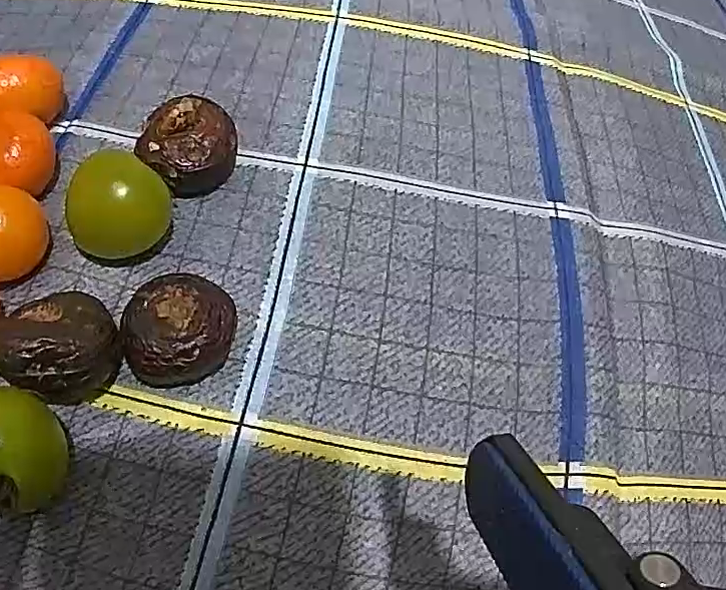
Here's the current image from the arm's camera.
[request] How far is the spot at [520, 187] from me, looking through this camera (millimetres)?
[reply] It's about 249 millimetres away.
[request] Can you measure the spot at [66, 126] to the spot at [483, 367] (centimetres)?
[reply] Approximately 19.2 centimetres.
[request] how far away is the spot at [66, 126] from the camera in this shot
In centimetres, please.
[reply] I'd say 23.1 centimetres.
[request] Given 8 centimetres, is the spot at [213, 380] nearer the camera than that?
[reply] no
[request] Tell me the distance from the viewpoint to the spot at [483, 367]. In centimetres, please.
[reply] Close to 20.2 centimetres.
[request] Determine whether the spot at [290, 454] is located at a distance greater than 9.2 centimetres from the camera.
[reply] yes
